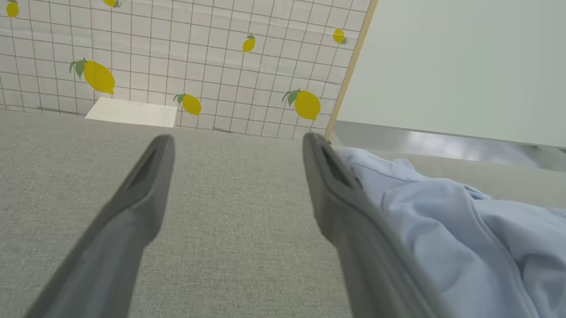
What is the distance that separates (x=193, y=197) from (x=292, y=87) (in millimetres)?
685

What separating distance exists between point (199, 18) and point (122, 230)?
31.55 inches

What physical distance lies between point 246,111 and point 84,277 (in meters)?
0.899

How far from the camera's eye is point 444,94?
1258 mm

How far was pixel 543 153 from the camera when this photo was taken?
155.7 cm

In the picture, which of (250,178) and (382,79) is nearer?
(250,178)

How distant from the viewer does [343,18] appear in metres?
0.843

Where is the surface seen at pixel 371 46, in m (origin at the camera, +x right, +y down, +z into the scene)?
(0.285, -0.372, 1.087)

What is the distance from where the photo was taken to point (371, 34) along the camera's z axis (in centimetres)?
106.2

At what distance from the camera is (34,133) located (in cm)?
31.9

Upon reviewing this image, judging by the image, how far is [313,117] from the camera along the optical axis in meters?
1.000

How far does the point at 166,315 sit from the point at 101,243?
16.1cm

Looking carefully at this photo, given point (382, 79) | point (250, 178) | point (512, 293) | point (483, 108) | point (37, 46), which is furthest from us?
point (483, 108)

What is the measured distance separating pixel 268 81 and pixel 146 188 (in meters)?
0.850

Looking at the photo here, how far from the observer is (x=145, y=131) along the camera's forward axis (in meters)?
0.384

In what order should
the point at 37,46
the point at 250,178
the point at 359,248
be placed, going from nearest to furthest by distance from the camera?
the point at 359,248 → the point at 250,178 → the point at 37,46

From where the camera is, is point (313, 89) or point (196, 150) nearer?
point (196, 150)

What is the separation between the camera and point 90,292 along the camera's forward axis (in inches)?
2.35

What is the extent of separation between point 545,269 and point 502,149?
1481mm

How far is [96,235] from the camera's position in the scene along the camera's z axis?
0.069m

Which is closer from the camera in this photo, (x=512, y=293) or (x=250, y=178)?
(x=512, y=293)

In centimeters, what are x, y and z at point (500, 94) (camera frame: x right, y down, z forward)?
(79.4, -24.3, 130.7)

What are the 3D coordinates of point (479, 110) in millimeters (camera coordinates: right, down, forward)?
(732, -188, 1333)
